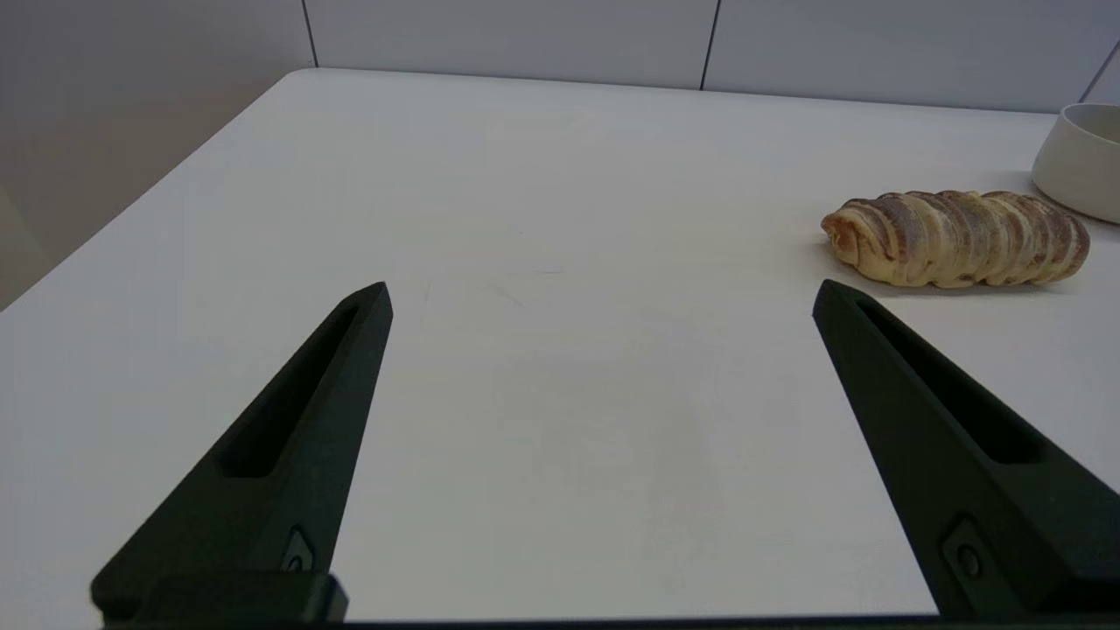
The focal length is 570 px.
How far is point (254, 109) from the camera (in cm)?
50.2
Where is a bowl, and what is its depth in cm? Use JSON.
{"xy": [1074, 173], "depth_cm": 41.7}
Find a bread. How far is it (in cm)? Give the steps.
Location: (955, 239)
Endpoints: (955, 191), (955, 287)
Size in the image = 287 - 191 = 96 px
Real size ~ 5.8 cm
Depth = focal length * real size / size in the image = 570 * 5.8 / 96 = 34.4 cm
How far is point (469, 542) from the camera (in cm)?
20.6
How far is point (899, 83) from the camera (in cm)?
59.3
